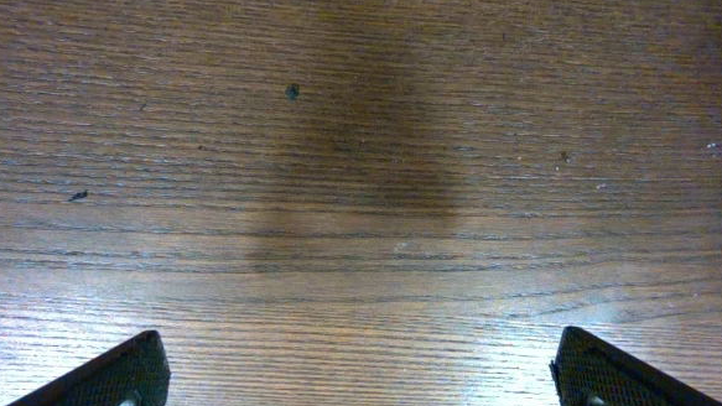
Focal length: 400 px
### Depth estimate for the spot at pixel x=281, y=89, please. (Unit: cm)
I'd say 11.3 cm.

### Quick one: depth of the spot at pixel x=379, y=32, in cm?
Estimated at 11.1 cm.

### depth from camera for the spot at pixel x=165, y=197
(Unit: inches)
Approximately 4.7 in.

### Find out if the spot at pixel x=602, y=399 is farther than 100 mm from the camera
No.

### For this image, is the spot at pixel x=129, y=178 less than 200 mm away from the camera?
Yes.

